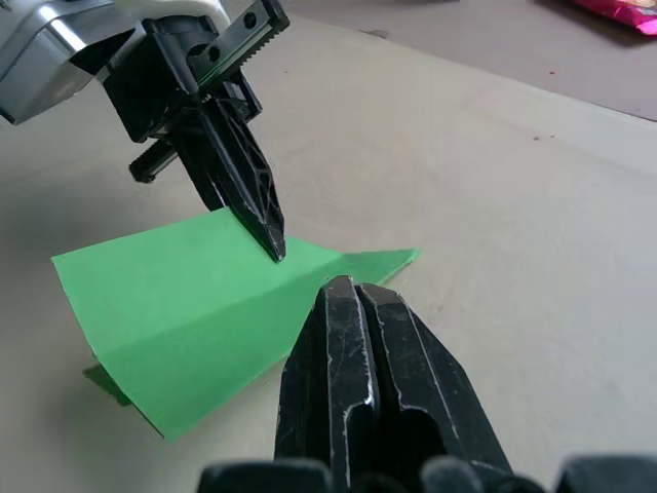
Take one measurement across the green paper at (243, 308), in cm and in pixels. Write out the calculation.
Real size ~ 13.8 cm
Endpoints: (94, 353), (412, 259)
Size in the image = sqrt((412 - 94)**2 + (353 - 259)**2) = 332 px
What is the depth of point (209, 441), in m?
0.146
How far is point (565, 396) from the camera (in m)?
0.145
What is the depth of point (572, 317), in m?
0.165
